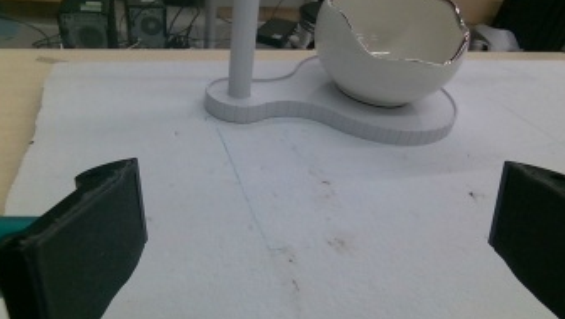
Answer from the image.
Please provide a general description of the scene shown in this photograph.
A white bowl with a wavy, silver-coloured rim rests on a flat, curved white base from which an upright post rises. The base stands on a worktop covered with a marked white sheet, and two dark gripper fingers are visible at the sides. Cables and dark equipment can be seen in the background.

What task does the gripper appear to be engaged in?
The gripper is open and empty and may be preparing to handle the bowl on the stand, although the exact task cannot be confirmed from this photograph.

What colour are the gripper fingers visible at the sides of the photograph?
The gripper fingers are black.

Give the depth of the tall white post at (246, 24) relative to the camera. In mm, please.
About 286 millimetres from the camera.

